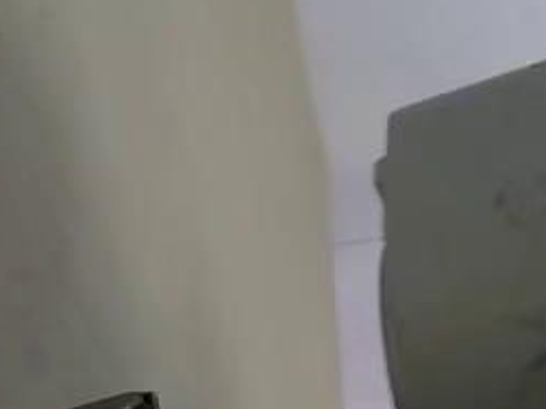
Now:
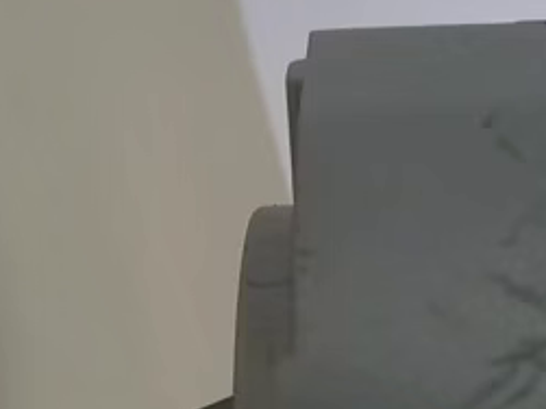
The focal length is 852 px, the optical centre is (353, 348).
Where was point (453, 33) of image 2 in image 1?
moved
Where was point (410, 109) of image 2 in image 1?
moved
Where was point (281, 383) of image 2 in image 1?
moved
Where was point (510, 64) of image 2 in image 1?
moved
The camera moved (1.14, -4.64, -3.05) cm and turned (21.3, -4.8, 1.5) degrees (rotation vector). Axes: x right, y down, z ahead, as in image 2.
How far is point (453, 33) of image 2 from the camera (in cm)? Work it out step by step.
Match in image 1: it moved, so can't triangulate
Depth by eye ≈ 9.5 cm
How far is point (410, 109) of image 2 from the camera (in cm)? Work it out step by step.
Match in image 1: it moved, so can't triangulate
Depth by eye ≈ 7.9 cm
